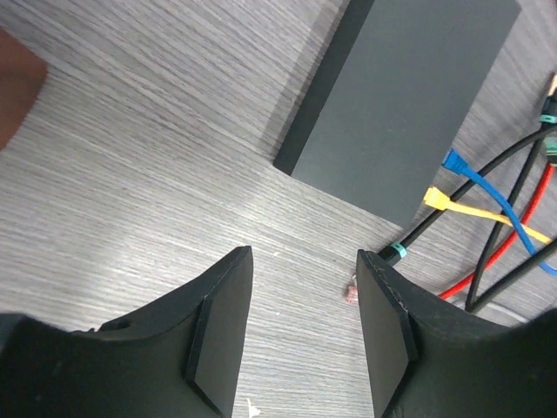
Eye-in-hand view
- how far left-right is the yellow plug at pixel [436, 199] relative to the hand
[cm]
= right by 9
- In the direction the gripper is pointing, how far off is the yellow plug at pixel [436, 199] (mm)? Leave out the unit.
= 95
